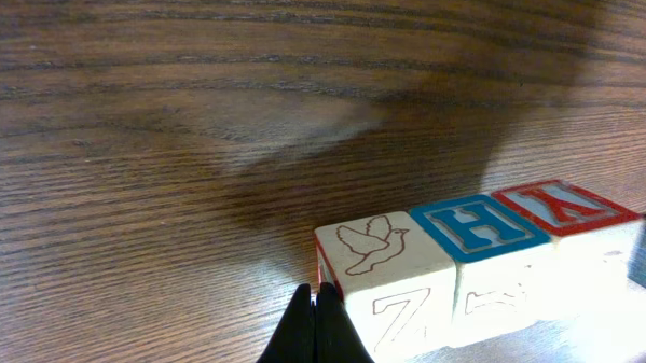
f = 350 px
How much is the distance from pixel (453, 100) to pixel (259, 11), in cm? 7.0cm
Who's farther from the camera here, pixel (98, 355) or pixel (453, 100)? pixel (453, 100)
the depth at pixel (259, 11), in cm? 7.9cm
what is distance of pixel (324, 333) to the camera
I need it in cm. 6.8cm
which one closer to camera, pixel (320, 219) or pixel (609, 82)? pixel (320, 219)
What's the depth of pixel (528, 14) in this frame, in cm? 11.8cm
